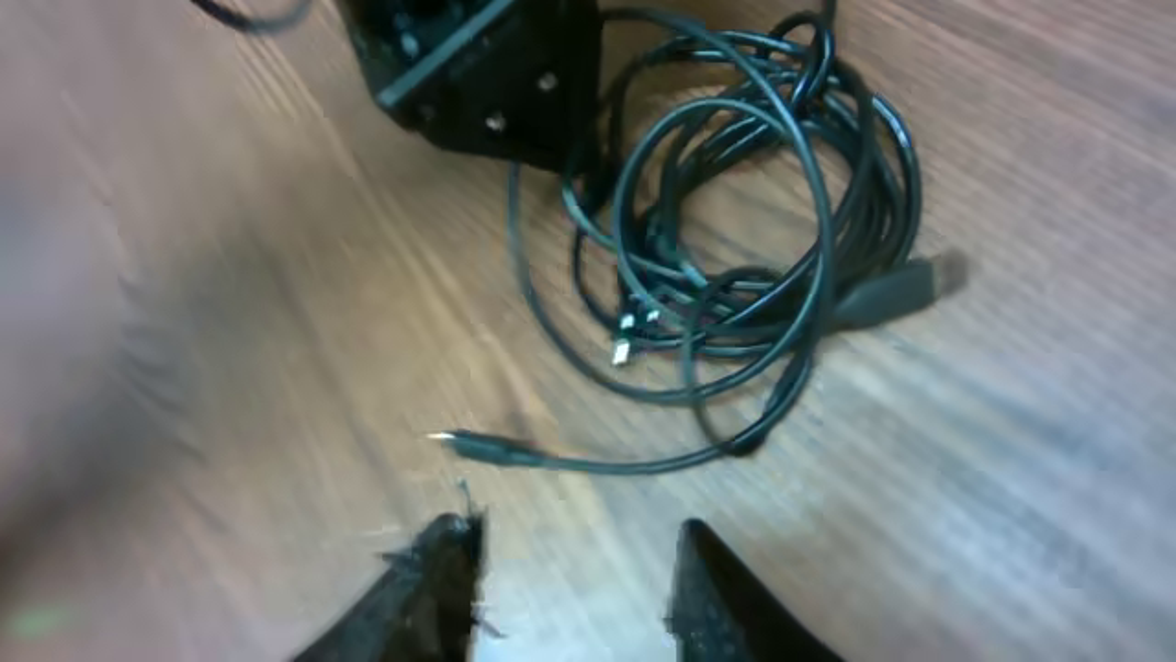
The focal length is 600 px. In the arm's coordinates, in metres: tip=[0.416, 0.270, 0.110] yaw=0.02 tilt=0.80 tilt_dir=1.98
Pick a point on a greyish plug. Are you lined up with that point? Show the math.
Greyish plug: at (919, 280)
Where the gripper would land, going straight down: (711, 529)
Error right in the image: about 0.072 m
Error up in the image: about 0.075 m
Image right, in the arm's axes = (cos(yaw), sin(yaw)) = (cos(0.02), sin(0.02)) = (1.000, 0.020)
Image up, in the arm's axes = (-sin(yaw), cos(yaw)) = (-0.020, 1.000)
Move = error right * image right + error up * image up = 0.072 * (1.000, 0.020) + 0.075 * (-0.020, 1.000) = (0.070, 0.076) m
Target = tip + move = (0.416, 0.270) + (0.070, 0.076) = (0.486, 0.346) m
Distance to move = sqrt(0.070^2 + 0.076^2) = 0.103 m
Lined up (within 0.02 m)? 0.103 >= 0.02, so no
